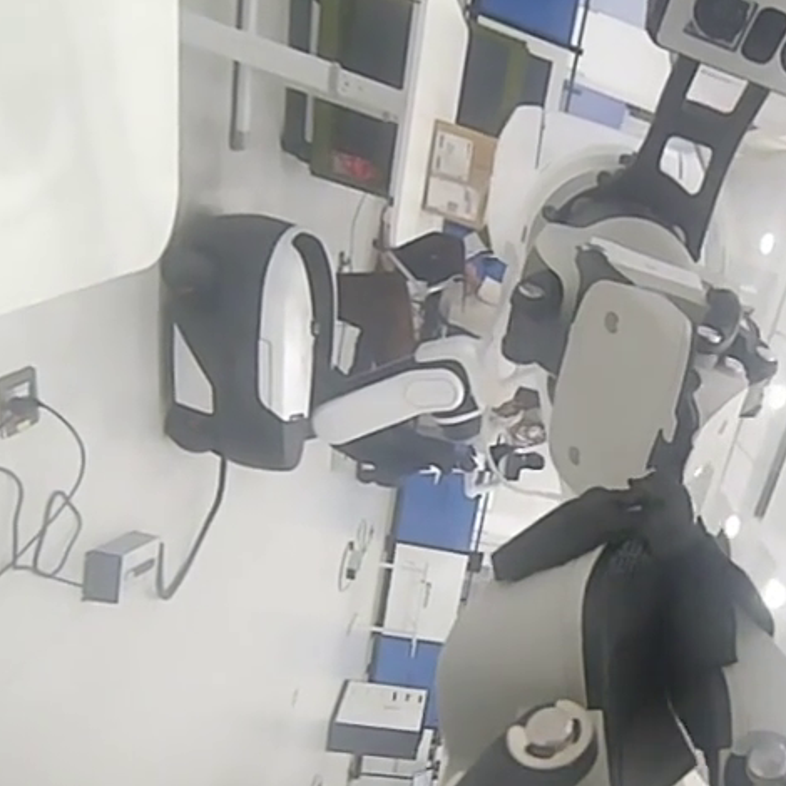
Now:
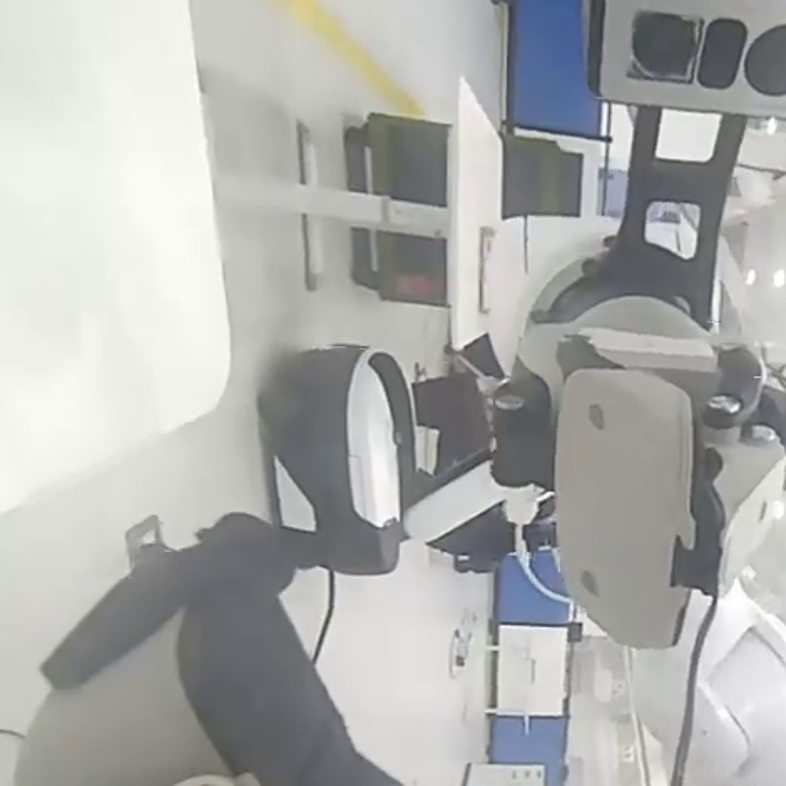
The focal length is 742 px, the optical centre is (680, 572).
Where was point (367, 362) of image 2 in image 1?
[290, 240]
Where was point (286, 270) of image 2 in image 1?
[210, 121]
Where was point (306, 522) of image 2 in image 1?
[202, 402]
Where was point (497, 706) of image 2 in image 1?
[384, 625]
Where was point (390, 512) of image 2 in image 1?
[298, 406]
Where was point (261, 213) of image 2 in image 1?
[191, 52]
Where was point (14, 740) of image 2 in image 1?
out of view
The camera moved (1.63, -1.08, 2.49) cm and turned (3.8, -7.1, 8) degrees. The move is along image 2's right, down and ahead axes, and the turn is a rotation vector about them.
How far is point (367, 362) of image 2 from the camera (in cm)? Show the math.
Match in image 1: (290, 240)
Lens distortion: small
Without the rotation = (290, 240) rotated by (-3.8, 7.1, -8) degrees = (373, 360)
Shift in x = 373 - 367 = 6 px, too small to triangulate
Depth: about 216.4 cm
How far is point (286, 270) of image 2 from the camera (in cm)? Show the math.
Match in image 1: (210, 121)
Lens distortion: small
Without the rotation = (210, 121) rotated by (-3.8, 7.1, -8) degrees = (295, 269)
Shift in x = 295 - 286 = 9 px, too small to triangulate
Depth: about 220.8 cm
